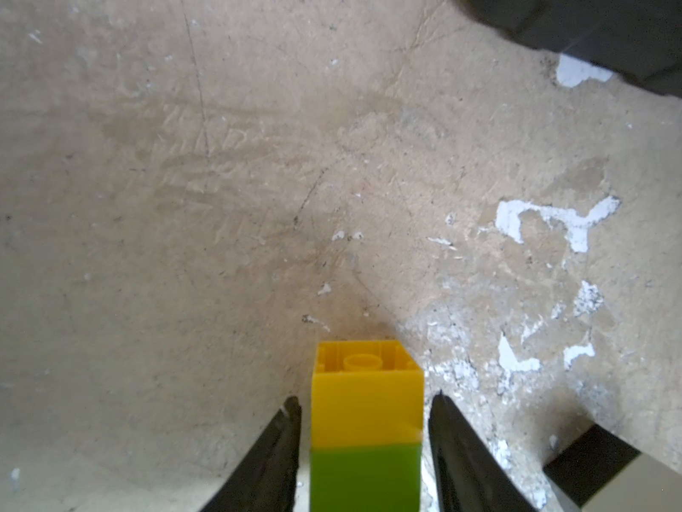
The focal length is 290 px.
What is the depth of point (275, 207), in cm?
10.7
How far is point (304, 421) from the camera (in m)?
0.081
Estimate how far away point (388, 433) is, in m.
0.079
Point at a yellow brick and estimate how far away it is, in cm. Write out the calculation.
Location: (367, 385)
Endpoints: (312, 395), (423, 392)
Size in the image = √((423 − 312)² + (395 − 392)²) = 111 px
Physical size ≈ 3.1 cm
Depth = focal length × physical size ÷ size in the image = 290 × 3.1 ÷ 111 = 8.1 cm
